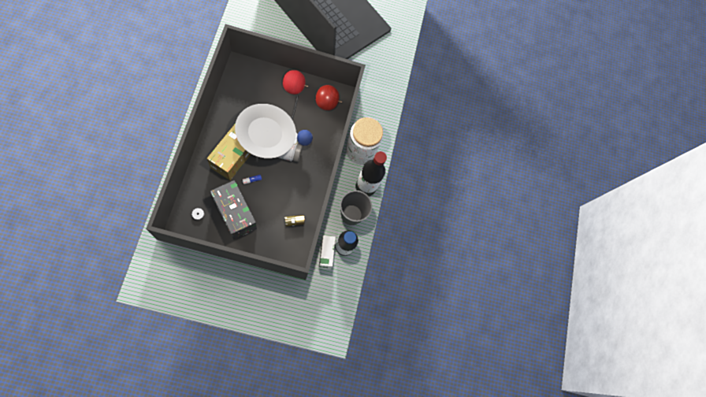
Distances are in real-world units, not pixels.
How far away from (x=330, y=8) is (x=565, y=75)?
1.508 metres

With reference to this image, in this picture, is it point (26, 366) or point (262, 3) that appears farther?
point (26, 366)

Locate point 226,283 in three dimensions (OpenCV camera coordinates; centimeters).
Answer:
(-32.6, 22.0, 136.4)

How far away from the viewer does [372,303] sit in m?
2.180

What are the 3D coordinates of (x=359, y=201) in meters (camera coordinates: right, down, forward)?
(0.018, 0.007, 1.431)

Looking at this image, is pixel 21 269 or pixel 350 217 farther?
pixel 21 269

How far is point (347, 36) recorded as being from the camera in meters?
1.612

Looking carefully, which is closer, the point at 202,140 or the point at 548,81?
the point at 202,140

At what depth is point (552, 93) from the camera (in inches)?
102.14

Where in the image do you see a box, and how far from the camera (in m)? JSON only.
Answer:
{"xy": [327, 252], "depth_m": 1.368}

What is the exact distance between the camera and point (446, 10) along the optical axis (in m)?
2.653

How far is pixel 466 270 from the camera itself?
2274 millimetres

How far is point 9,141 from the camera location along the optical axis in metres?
2.174

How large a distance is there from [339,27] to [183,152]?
2.043ft

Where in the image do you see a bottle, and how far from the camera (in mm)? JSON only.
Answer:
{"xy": [347, 243], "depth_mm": 1326}

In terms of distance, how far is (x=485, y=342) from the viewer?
219.6 cm

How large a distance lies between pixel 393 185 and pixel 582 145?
958 mm

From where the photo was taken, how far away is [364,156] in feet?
4.746

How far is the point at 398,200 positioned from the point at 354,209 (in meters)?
0.883
